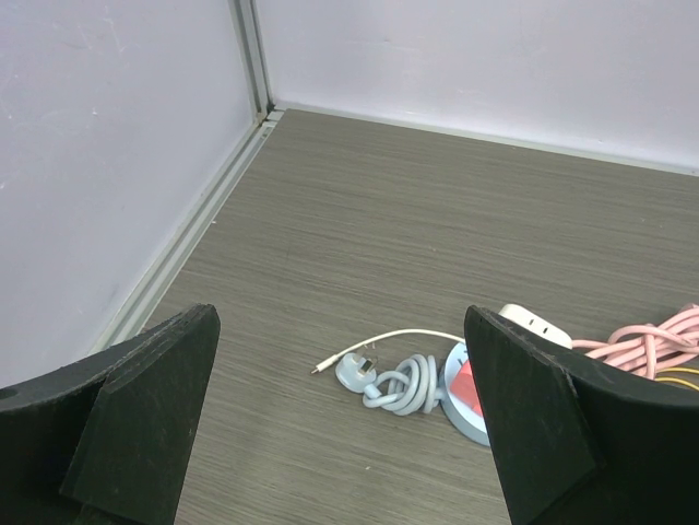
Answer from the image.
Between the spot at pixel [22, 165] and the spot at pixel [359, 58], the one lying at greater depth is the spot at pixel [359, 58].
Looking through the camera, the spot at pixel [263, 81] is about 69.7 centimetres away.
From the camera's viewpoint, the closer of the spot at pixel [261, 59] and the spot at pixel [263, 330] is the spot at pixel [263, 330].
The depth of the spot at pixel [84, 475] is 7.5 centimetres.
As the crow flies, the spot at pixel [261, 59] to the spot at pixel [359, 58] is 15.9 centimetres.
The camera sees the spot at pixel [217, 307] at a depth of 46.9 centimetres.
